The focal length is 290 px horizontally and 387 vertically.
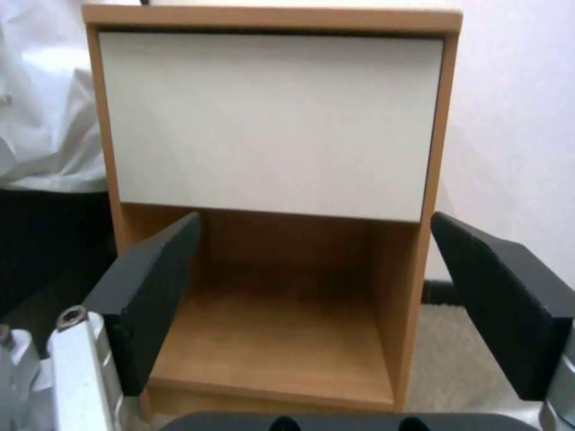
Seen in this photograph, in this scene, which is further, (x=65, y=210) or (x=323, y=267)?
(x=323, y=267)

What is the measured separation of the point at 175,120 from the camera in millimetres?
330

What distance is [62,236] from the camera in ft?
1.305

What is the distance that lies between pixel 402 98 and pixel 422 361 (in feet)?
1.475

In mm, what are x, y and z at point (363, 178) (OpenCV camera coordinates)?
(85, -32, 330)

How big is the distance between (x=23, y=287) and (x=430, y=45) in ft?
1.650

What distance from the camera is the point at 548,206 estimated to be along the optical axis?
2.087 feet

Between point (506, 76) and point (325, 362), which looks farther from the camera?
point (506, 76)

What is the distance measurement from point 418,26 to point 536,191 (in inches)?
21.86

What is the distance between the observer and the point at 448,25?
0.896 feet

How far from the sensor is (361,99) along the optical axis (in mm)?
307

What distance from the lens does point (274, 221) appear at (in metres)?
0.680

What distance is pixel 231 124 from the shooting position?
1.065ft

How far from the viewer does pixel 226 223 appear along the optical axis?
695 mm

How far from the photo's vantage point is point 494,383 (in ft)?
1.817

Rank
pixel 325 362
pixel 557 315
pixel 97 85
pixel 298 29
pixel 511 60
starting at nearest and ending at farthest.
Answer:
1. pixel 557 315
2. pixel 298 29
3. pixel 97 85
4. pixel 325 362
5. pixel 511 60

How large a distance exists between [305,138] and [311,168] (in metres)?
0.026

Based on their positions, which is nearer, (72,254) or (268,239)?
(72,254)

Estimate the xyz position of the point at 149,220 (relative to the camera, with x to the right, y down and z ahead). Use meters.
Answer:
(-0.199, 0.004, 0.422)

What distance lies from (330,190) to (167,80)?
200mm

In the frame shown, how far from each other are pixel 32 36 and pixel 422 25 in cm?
43.3

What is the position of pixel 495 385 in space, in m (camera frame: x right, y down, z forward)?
(0.389, 0.239, 0.549)

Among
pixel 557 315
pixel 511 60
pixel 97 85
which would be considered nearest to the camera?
pixel 557 315
